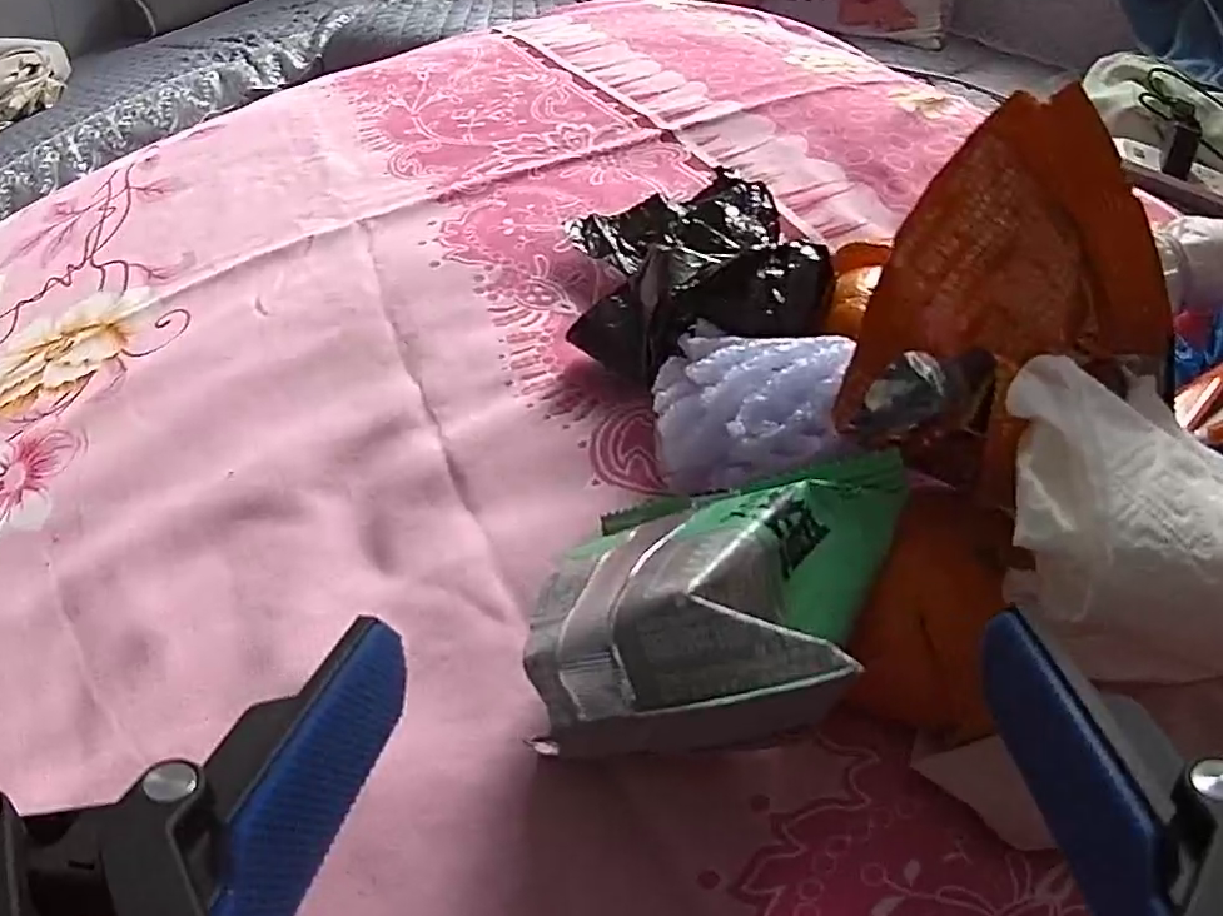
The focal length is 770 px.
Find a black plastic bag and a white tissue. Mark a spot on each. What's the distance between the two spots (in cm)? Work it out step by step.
Black plastic bag: pixel (714, 258), depth ≈ 21.4 cm
White tissue: pixel (1173, 575), depth ≈ 10.2 cm
Gap across the image ≈ 9.7 cm
Depth gap = 21.4 − 10.2 = 11.2 cm
Distance = √(gap across the image² + depth gap²) = √(9.7² + 11.2²) = 14.8 cm
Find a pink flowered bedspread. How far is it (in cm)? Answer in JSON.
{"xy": [254, 388], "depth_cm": 23.7}
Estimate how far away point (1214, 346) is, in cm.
21.3
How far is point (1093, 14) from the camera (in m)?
0.965
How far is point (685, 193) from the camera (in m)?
0.331
